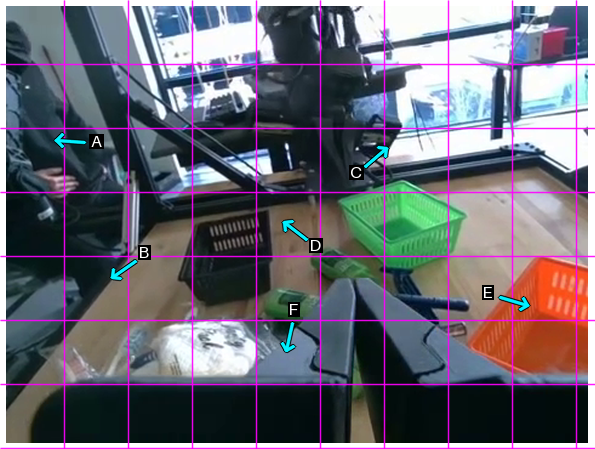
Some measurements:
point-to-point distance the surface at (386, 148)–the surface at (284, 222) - 24 centimeters
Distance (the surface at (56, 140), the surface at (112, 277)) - 103 centimeters
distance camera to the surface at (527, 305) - 35 centimeters
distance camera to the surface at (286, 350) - 7 centimeters
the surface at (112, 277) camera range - 60 centimeters
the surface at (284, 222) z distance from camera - 66 centimeters
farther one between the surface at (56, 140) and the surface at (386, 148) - The surface at (56, 140)
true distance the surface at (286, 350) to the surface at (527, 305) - 36 centimeters
